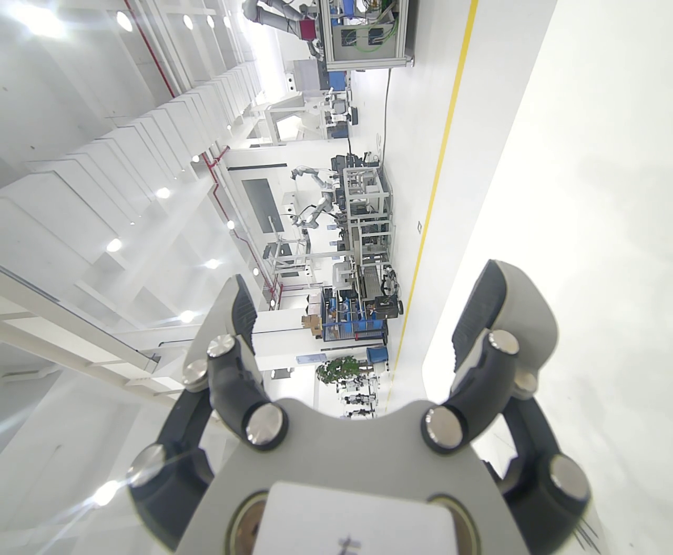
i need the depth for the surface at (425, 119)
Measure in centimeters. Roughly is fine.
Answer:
The distance between the lens and the surface at (425, 119) is 236 cm.
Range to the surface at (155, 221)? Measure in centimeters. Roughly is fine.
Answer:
The surface at (155, 221) lies at roughly 662 cm from the camera.
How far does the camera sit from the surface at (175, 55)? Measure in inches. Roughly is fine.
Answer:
The distance between the lens and the surface at (175, 55) is 243 in.
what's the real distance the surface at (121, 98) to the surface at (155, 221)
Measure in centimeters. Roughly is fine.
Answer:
The real-world distance between the surface at (121, 98) and the surface at (155, 221) is approximately 293 cm.
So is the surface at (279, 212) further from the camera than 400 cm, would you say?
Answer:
yes
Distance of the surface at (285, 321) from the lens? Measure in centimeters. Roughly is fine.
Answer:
Looking through the camera, the surface at (285, 321) is about 684 cm away.
